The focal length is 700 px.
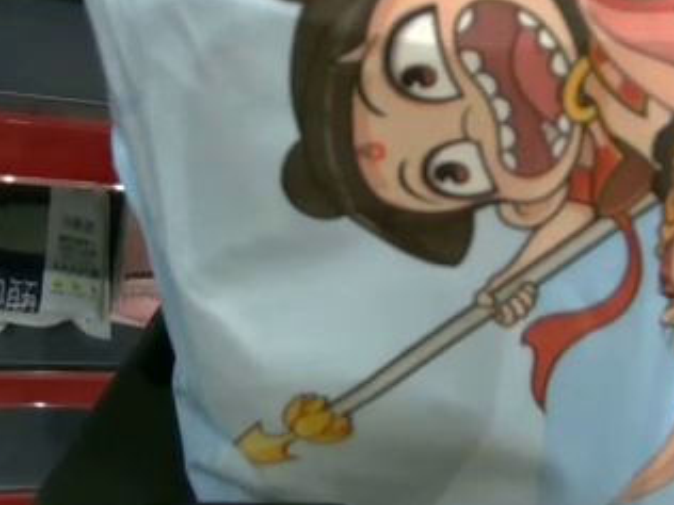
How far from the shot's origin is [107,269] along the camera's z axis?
73.7 centimetres

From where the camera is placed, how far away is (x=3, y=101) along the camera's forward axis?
352 mm

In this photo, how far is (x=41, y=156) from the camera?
36.3 cm

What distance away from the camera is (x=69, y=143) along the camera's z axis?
0.361m

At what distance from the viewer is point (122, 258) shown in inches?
28.67

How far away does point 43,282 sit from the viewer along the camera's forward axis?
2.272 ft

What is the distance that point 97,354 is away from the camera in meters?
0.720

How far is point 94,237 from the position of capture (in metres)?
0.740

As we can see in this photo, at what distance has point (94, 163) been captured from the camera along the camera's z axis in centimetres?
36.7
